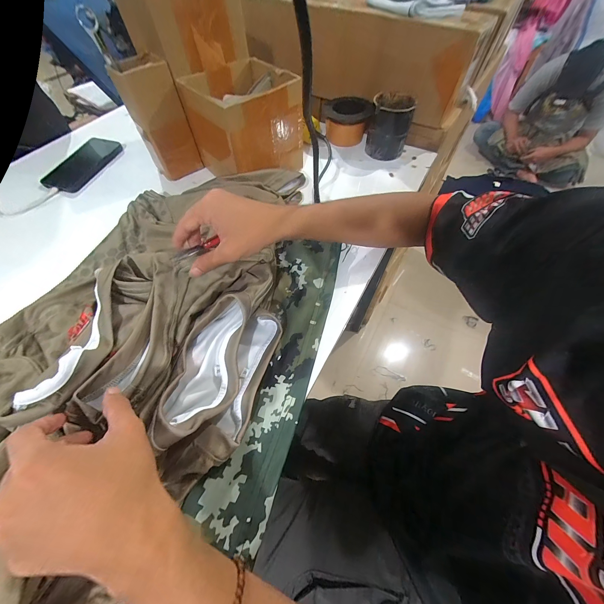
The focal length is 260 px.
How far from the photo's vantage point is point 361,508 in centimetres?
40.7

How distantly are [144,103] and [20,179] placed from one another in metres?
0.351

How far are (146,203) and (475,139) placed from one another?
7.571 feet

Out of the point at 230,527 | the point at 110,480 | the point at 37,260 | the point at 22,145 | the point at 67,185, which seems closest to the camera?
the point at 110,480

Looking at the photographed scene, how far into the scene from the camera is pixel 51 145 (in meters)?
0.626

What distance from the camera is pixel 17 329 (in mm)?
316

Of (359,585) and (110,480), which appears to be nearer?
(110,480)

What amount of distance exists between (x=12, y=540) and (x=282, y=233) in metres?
0.321

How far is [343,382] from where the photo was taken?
1117mm

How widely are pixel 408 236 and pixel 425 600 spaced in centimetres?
49.5

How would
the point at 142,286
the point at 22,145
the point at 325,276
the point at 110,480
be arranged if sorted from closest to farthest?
1. the point at 110,480
2. the point at 142,286
3. the point at 325,276
4. the point at 22,145

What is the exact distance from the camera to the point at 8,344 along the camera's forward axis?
11.93 inches

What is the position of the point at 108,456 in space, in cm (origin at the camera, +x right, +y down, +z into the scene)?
(-14.3, 11.4, 19.4)

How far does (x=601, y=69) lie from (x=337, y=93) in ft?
5.269

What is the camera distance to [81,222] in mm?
495

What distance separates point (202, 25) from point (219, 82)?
0.078m

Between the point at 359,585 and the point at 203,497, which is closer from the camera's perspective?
the point at 203,497

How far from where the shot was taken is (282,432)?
0.285 m

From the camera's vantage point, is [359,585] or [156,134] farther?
[156,134]

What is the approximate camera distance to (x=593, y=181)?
1.843 m

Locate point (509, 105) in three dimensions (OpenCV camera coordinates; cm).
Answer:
(138.0, -130.9, 174.3)

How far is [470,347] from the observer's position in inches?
45.81

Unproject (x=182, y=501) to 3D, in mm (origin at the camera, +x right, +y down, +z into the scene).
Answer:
(-114, 189, 249)
